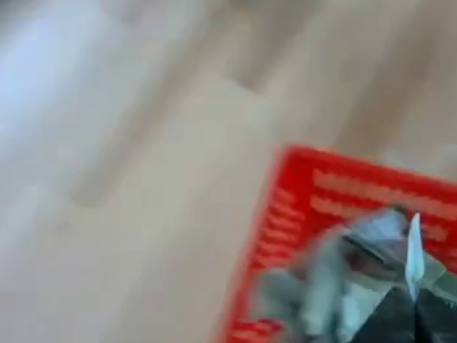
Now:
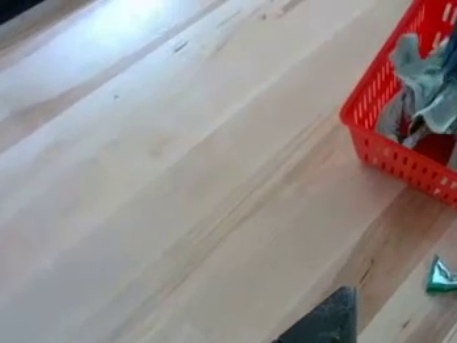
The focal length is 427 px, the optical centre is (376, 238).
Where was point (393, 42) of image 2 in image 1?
[251, 290]
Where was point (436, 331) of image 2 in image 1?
out of view
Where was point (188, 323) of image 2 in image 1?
out of view
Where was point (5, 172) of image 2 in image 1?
out of view
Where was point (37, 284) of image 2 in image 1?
out of view
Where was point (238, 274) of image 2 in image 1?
out of view
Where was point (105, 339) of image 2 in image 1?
out of view
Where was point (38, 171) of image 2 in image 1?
out of view
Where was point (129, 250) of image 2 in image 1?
out of view
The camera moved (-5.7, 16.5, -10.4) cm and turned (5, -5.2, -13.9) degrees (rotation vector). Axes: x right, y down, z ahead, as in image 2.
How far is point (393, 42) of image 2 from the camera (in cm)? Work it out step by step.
Match in image 1: (251, 290)
Lens distortion: small
Without the rotation = (251, 290) rotated by (-5, 5.2, 13.9) degrees = (277, 300)
Shift in y = 300 − 42 = 258 px
Pixels from centre = 300 − 238 = 62 px
Depth = (focal length × move down − pixels from centre × move ahead) / shift = (427 × 16.5 − 62 × (-10.4)) / 258 = (7045.5 − (-644.8)) / 258 = 7690.3 / 258 = 29.8 cm
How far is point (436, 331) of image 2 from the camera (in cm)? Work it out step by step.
Match in image 1: out of view, so can't triangulate
Estimated depth ≈ 28.2 cm
